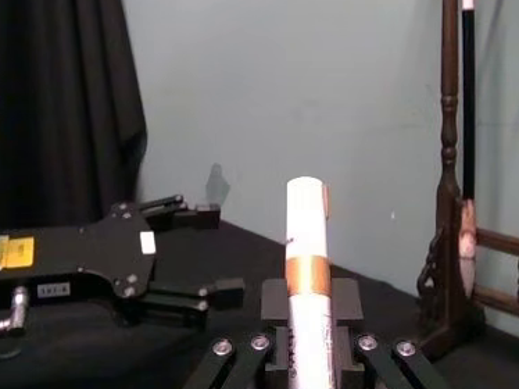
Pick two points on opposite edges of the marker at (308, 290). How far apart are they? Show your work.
Real span ≈ 1.2 cm
Opposite edges: (289, 291), (331, 290)
Apparent span = √((331 − 289)² + (291 − 290)²) = 42 px
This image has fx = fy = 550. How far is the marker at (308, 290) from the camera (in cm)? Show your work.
Depth = focal length × real span / apparent span = 550 × 1.2 / 42 = 15.7 cm
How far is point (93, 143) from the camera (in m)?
0.950
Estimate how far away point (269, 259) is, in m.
0.645
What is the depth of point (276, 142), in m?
0.686
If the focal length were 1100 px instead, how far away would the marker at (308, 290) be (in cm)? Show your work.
Depth = focal length × real span / apparent span = 1100 × 1.2 / 42 = 31.4 cm
